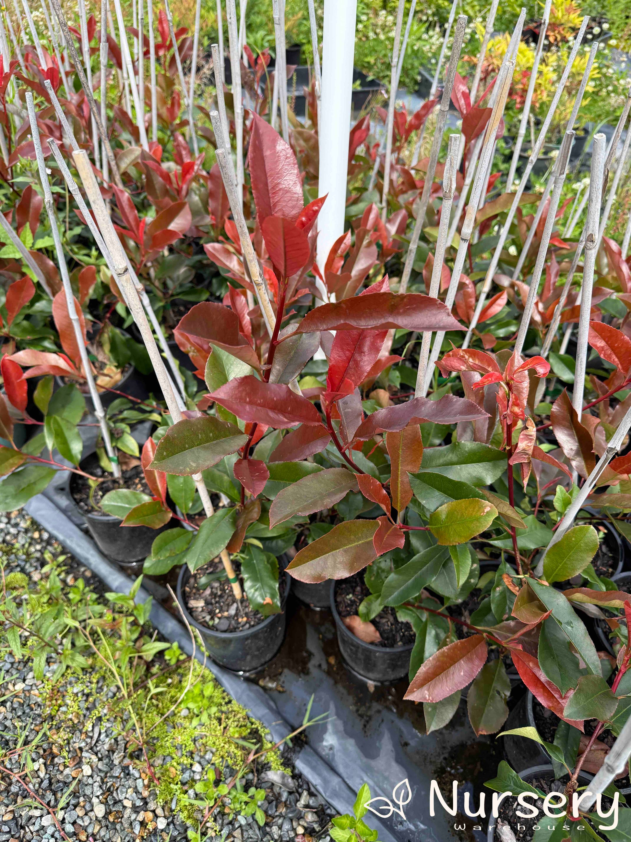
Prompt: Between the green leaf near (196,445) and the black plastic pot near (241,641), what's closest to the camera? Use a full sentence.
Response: Looking at the green leaf near (196,445) and the black plastic pot near (241,641), what sits nearer the lens is the green leaf.

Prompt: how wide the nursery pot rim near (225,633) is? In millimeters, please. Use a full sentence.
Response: Side to side, the width of the nursery pot rim near (225,633) is about 156 mm.

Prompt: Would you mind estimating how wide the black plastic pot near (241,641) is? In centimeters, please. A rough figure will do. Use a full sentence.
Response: The real width of the black plastic pot near (241,641) is roughly 15 cm.

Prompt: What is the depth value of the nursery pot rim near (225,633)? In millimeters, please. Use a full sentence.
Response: The camera is separated from the nursery pot rim near (225,633) by 945 mm.

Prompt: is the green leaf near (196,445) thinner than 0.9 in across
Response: No.

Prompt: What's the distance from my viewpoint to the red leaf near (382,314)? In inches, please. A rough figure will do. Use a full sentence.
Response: The distance from the camera to the red leaf near (382,314) is 19 in.

